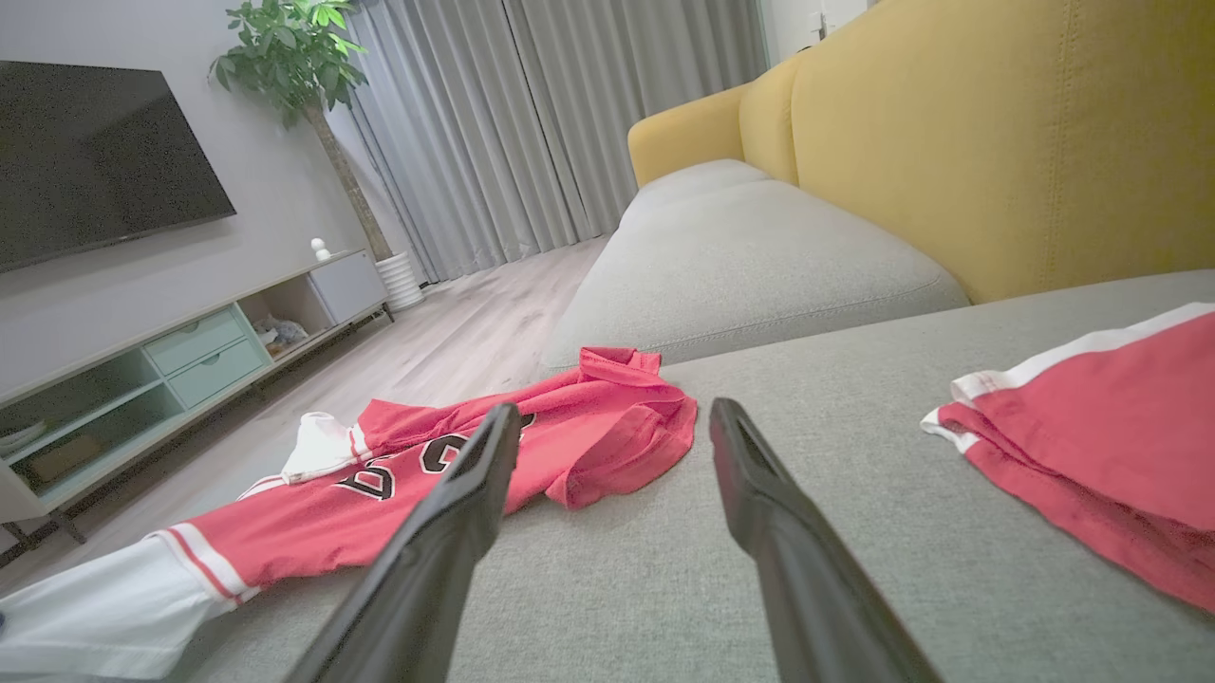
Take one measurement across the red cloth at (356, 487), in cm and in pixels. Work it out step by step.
Actual size ~ 35.7 cm
Edge pixels: (165, 540), (687, 396)
Size in pixels = sqrt((687 - 165)**2 + (540 - 396)**2) = 541 px
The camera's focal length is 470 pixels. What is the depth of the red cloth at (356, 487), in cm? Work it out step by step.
Depth = focal length * actual size / size in pixels = 470 * 35.7 / 541 = 31.0 cm
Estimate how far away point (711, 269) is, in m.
0.683
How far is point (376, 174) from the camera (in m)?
3.596
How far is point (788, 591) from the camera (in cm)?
6.9
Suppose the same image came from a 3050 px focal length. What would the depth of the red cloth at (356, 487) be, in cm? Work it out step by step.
Depth = focal length * actual size / size in pixels = 3050 * 35.7 / 541 = 201.3 cm
